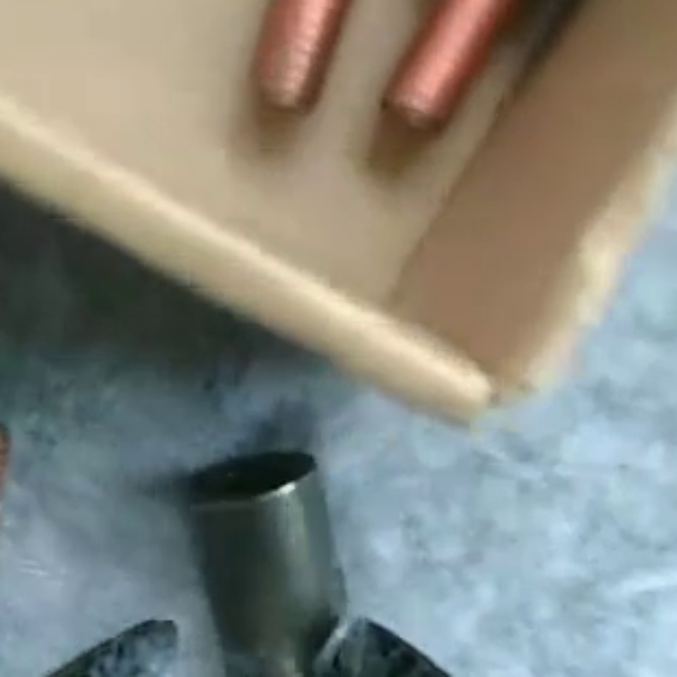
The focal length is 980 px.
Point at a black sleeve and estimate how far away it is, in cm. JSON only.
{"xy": [265, 573], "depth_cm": 11.8}
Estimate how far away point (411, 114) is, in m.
0.113
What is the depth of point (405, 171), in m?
0.124
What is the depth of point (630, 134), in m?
0.083
